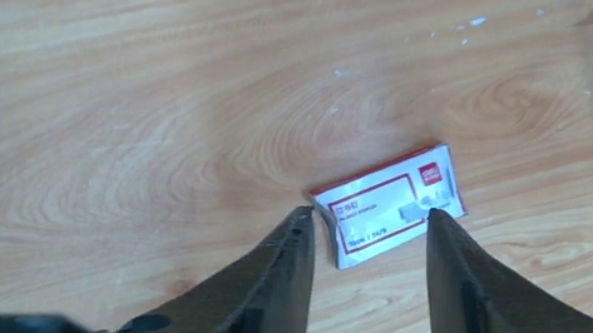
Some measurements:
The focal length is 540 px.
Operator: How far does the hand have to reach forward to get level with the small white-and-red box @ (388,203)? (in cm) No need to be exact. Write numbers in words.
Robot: Seven centimetres
